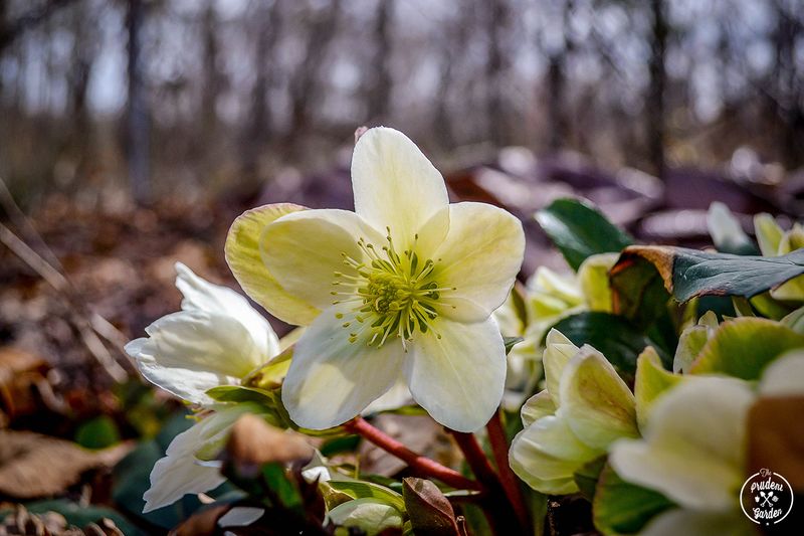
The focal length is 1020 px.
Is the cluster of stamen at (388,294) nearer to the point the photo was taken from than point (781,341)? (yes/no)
No
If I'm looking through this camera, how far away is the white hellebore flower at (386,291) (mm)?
Around 254 millimeters.
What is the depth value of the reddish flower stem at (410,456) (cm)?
The reddish flower stem at (410,456) sits about 25.7 centimeters away.
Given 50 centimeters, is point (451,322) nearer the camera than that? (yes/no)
Yes
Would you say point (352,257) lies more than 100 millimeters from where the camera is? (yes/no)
Yes
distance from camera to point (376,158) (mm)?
241 millimeters from the camera.
